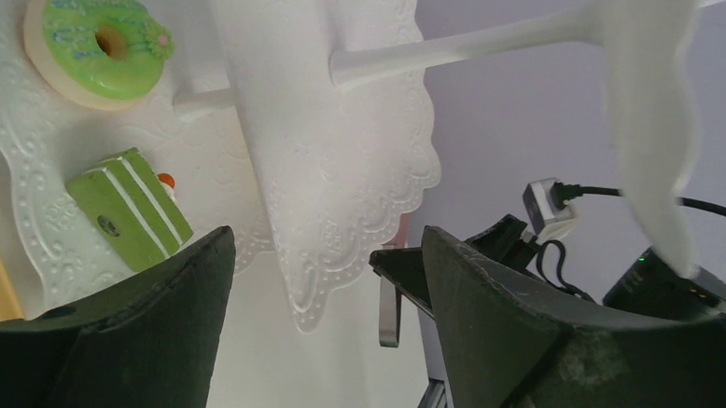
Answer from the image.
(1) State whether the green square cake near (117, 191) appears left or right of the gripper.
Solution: Left
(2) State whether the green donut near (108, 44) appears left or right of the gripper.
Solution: Left
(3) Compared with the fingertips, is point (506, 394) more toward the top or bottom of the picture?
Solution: Bottom
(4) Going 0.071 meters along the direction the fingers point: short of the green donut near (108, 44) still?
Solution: Yes
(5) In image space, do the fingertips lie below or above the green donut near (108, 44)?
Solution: Below
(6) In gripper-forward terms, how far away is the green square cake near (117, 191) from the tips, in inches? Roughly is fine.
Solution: Around 2 inches
